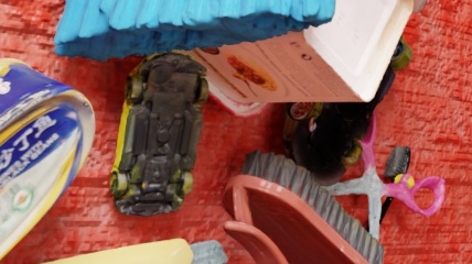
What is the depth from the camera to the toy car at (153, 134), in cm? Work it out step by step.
Opposite edges: (174, 52), (145, 216)
True size parallel to the image plane ≈ 9.9 cm
Size in pixels = sqrt((174 - 145)^2 + (216 - 52)^2) = 167 px
Focal length ≈ 1010 px
Distance from the camera = focal length * true size / size in pixels = 1010 * 9.9 / 167 = 59.9 cm
